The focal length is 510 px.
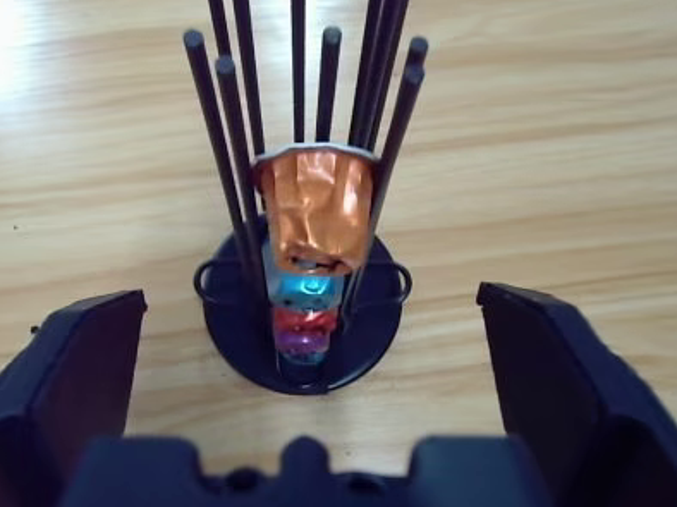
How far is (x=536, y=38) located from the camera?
376 millimetres

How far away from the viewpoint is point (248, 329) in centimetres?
27.1

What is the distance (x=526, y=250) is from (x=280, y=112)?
0.173 m

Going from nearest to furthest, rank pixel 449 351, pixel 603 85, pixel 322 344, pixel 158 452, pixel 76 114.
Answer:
pixel 158 452 → pixel 322 344 → pixel 449 351 → pixel 76 114 → pixel 603 85

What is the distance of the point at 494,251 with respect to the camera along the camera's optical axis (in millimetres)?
311

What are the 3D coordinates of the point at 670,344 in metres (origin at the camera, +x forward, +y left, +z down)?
(0.297, -0.188, 0.052)

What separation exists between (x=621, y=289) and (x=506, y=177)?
0.094 metres

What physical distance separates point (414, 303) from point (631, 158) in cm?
17.3

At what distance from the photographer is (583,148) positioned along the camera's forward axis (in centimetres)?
34.4

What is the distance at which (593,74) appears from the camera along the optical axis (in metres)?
0.368

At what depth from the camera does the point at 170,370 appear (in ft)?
0.869

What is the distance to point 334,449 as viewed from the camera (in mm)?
256

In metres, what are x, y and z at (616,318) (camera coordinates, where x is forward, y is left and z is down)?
(0.300, -0.158, 0.038)

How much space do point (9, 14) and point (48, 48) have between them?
42mm

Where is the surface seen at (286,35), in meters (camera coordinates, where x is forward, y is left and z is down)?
(0.359, 0.036, -0.144)

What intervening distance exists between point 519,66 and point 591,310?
0.560 ft

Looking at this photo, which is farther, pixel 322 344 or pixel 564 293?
pixel 564 293

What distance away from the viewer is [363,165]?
0.129 meters

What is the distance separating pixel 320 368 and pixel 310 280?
0.401 feet

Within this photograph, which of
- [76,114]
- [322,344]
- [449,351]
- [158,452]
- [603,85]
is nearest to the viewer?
[158,452]

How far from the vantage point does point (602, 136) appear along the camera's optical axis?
349mm

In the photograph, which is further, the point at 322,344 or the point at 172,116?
the point at 172,116

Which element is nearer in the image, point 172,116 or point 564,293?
point 564,293
